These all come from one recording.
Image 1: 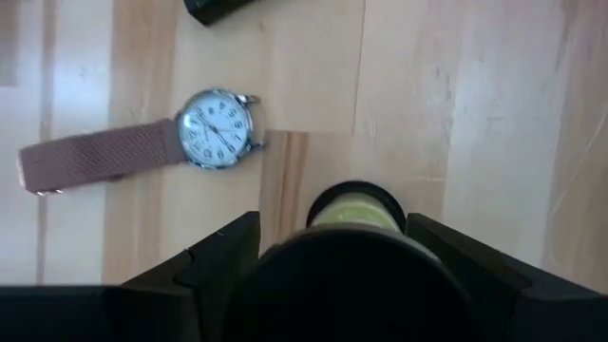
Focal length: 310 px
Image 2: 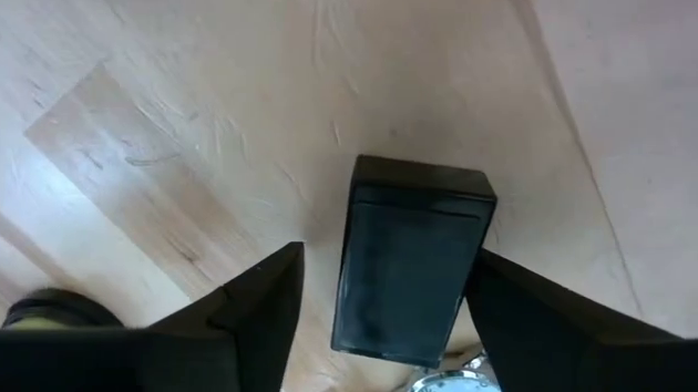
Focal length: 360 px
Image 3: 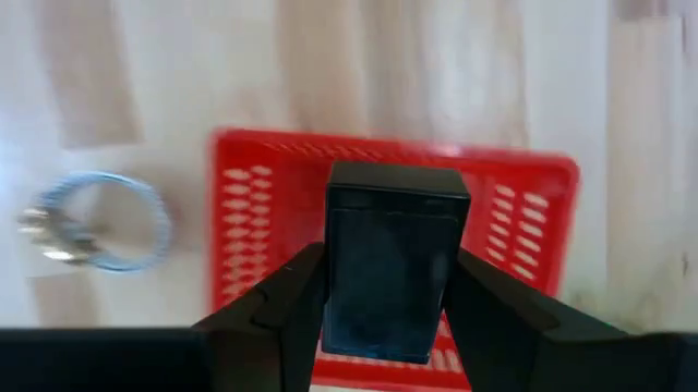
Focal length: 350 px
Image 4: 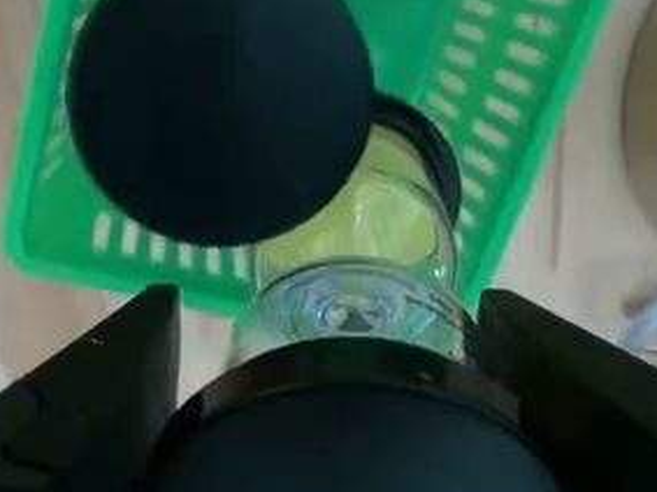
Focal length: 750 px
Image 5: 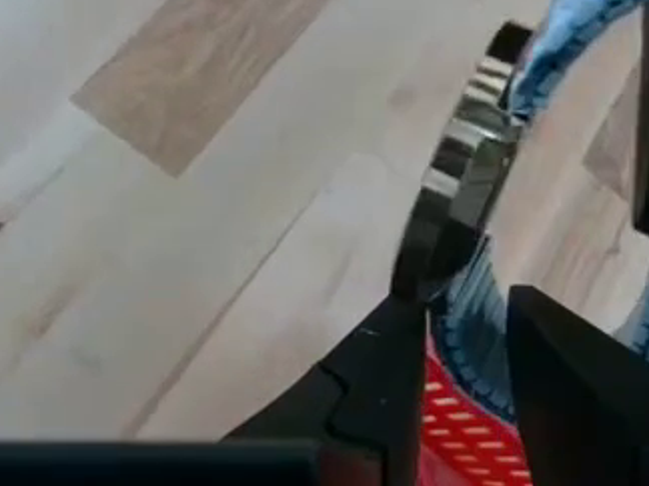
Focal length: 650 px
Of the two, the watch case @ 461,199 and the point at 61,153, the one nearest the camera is the watch case @ 461,199.
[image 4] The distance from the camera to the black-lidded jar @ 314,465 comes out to 7.4 centimetres.
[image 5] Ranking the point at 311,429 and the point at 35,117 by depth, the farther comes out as the point at 35,117.
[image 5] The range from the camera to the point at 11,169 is 23.0 centimetres.
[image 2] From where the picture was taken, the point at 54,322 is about 12.9 centimetres away.
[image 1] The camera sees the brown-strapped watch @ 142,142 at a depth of 15.3 centimetres.
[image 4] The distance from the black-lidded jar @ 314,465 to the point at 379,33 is 15.9 centimetres.
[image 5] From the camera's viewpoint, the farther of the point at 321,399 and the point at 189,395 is the point at 189,395.
